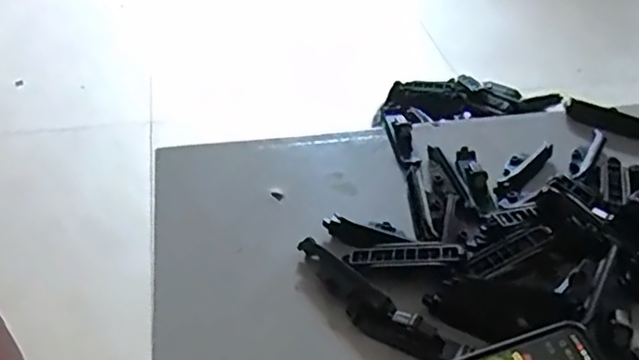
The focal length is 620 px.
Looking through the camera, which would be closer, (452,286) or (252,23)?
(452,286)

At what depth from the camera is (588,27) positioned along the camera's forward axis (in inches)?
91.22

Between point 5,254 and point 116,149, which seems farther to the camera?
point 116,149

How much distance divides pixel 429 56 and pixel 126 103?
1.00 meters

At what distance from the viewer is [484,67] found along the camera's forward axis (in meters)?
2.08

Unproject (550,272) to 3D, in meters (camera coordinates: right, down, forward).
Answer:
(0.152, 0.061, 0.407)

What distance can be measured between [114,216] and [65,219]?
9.9 cm

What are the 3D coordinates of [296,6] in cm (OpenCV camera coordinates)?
(-7.7, -58.9, 208.1)

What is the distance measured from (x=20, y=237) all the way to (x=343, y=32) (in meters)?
1.27

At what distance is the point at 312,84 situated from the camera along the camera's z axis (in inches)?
78.56

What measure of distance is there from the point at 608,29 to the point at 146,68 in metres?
1.70

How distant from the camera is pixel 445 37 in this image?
2.07 m

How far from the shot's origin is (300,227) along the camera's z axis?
0.46 m

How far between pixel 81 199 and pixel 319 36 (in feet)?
3.41

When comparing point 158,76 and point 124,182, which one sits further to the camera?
point 158,76

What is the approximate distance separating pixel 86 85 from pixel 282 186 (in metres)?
1.38

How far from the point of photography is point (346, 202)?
0.48m

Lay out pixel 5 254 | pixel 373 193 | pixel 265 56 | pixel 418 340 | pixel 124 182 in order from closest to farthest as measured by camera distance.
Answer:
pixel 418 340 → pixel 373 193 → pixel 5 254 → pixel 124 182 → pixel 265 56

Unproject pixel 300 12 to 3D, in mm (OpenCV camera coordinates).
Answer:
(-64, -565, 2076)

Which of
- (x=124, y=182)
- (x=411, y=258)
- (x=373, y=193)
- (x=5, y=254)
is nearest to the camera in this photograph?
(x=411, y=258)

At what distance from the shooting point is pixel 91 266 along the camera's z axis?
50.45 inches

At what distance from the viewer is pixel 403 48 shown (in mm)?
2086

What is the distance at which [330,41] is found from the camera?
2.08 metres
